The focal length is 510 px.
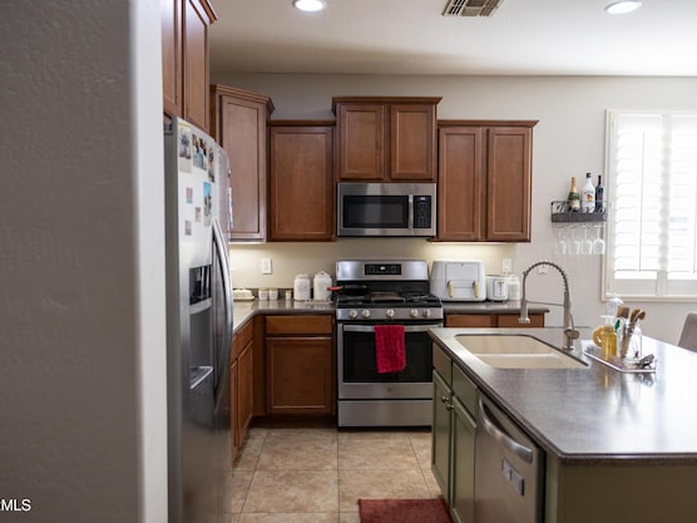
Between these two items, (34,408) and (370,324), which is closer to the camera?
(34,408)

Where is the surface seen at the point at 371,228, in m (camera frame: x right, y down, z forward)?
(0.17, -0.25, 3.83)

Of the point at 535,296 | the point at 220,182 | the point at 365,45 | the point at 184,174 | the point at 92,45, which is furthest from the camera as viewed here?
the point at 535,296

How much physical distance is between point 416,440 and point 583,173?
2.57 meters

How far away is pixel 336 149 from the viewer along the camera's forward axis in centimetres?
380

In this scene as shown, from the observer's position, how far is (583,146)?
422cm

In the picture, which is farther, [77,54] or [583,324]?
[583,324]

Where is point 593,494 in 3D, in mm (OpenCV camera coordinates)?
(573, 545, 1193)

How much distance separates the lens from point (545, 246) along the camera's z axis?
4271 millimetres

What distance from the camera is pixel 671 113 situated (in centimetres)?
420

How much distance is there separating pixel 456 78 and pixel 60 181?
12.1 feet

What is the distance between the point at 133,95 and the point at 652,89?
4.47 meters

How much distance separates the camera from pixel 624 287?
4.28m

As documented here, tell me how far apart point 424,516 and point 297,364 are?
1.42 metres

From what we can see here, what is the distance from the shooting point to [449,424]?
2285 millimetres

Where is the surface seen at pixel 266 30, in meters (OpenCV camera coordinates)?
(-0.53, -1.48, 3.26)

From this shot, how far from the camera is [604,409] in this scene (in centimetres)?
144

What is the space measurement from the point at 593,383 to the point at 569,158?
9.87 ft

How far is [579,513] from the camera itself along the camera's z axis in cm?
120

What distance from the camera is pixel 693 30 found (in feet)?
10.8

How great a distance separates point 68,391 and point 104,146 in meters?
0.53

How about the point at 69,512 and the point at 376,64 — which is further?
the point at 376,64

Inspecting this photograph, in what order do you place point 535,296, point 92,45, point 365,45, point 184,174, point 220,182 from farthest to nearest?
point 535,296 > point 365,45 > point 220,182 > point 184,174 > point 92,45
